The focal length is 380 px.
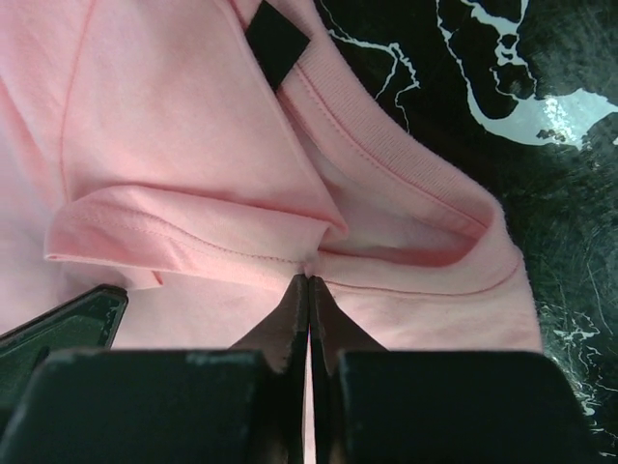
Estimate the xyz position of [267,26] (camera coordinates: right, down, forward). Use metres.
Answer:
(-0.012, -0.056, 0.100)

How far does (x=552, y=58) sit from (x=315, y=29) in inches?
2.31

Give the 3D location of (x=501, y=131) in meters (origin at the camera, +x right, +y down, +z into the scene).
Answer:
(0.052, -0.028, 0.103)

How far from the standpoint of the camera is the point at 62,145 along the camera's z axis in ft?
0.477

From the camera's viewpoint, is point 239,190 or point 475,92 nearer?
point 475,92

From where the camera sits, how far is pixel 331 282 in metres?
0.150

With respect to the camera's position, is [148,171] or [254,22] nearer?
[254,22]

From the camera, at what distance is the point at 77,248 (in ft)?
0.503

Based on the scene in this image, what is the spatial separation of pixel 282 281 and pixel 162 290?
8.1 cm

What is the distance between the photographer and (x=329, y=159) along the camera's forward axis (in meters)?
0.117

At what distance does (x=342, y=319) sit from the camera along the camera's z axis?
100 mm

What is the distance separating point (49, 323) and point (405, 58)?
0.172 m

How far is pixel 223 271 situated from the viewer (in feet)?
0.523

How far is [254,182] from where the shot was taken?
13.0 centimetres

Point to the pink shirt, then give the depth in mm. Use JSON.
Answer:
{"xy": [175, 135], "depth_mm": 127}

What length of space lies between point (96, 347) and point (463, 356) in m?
0.181

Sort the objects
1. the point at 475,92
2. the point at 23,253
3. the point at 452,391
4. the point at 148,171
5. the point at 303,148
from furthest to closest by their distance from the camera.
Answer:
1. the point at 23,253
2. the point at 148,171
3. the point at 303,148
4. the point at 475,92
5. the point at 452,391

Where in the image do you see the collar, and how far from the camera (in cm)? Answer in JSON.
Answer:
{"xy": [406, 164], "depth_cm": 11.0}

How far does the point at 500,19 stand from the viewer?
88 millimetres
